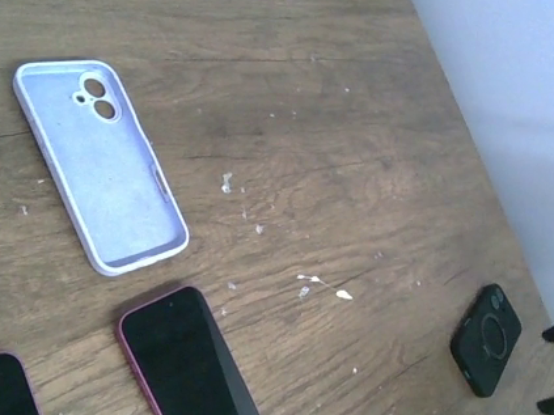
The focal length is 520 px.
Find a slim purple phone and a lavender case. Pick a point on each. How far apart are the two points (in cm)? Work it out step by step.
Slim purple phone: pixel (195, 389), depth ≈ 34.8 cm
Lavender case: pixel (96, 149), depth ≈ 35.8 cm
Difference in the image plane ≈ 18.0 cm
Depth difference = 35.8 - 34.8 = 1.0 cm
Straight-line distance = √(difference in the image plane² + depth difference²) = √(18.0² + 1.0²) = 18.0 cm
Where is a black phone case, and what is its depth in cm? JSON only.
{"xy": [486, 337], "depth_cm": 59.1}
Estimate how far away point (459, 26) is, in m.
0.77
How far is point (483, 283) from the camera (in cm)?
64.9
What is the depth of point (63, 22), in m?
0.37
